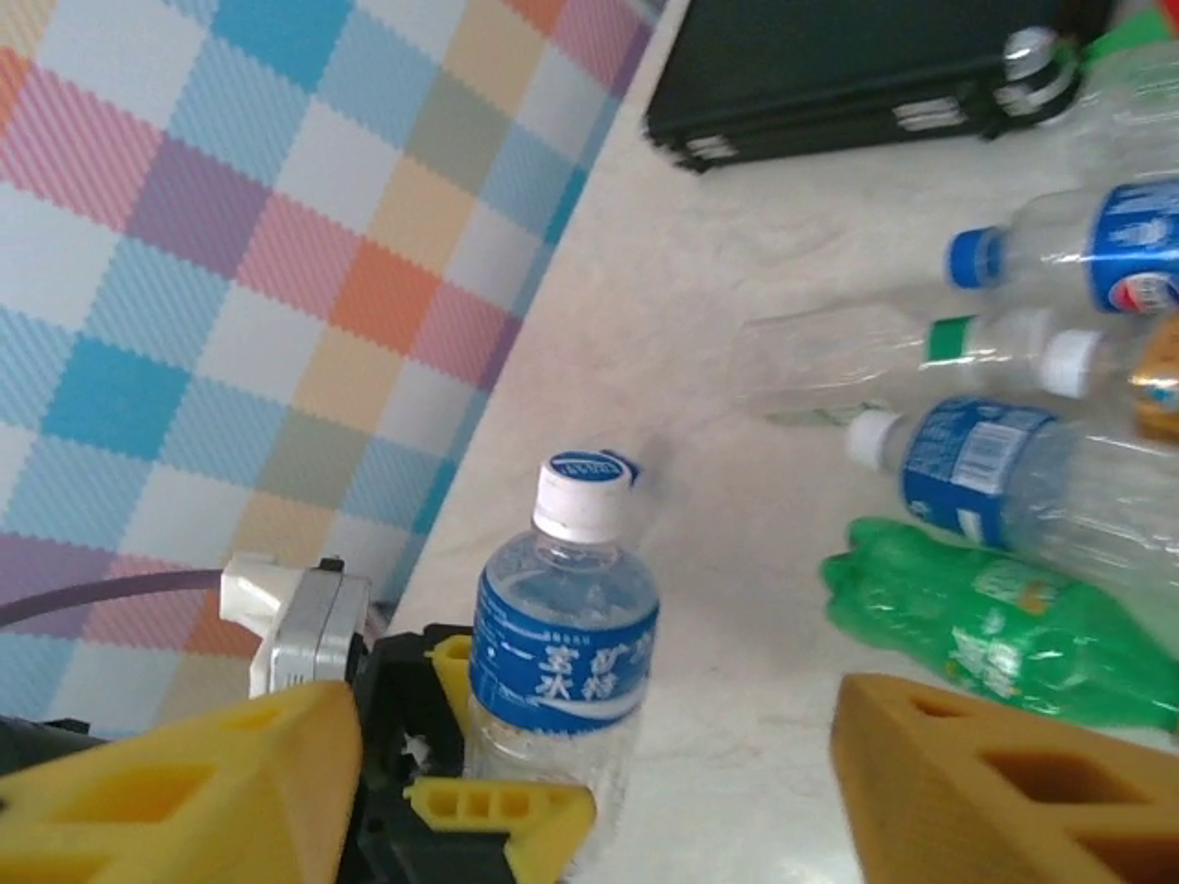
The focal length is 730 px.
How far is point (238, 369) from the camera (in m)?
0.644
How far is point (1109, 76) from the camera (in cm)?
32.3
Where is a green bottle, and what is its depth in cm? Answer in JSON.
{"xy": [1025, 636], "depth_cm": 27.5}
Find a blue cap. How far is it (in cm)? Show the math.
Position in the image: (977, 249)
Endpoints: (976, 229), (976, 288)
Size in pixels = 288 - 229 = 59 px
Physical size ≈ 2.9 cm
Distance = focal length × physical size / size in pixels = 730 × 2.9 / 59 = 35.9 cm
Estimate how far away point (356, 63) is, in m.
0.627
